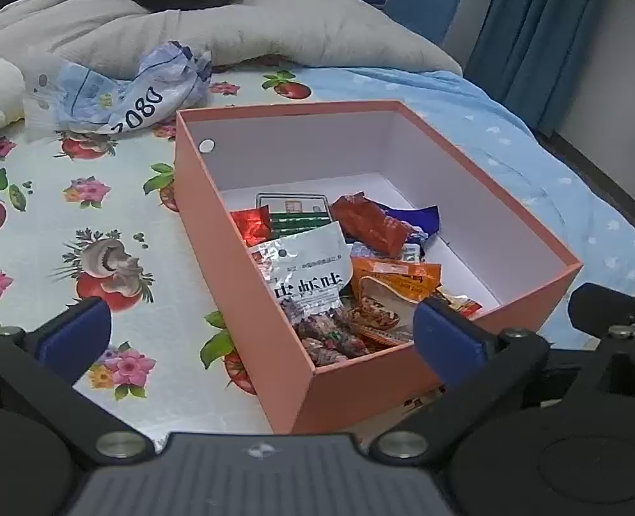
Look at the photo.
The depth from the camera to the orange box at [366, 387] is 32.9 centimetres.
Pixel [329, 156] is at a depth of 61.2 centimetres.
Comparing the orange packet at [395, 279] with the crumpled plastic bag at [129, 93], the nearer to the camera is the orange packet.
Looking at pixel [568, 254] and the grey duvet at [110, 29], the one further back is the grey duvet at [110, 29].
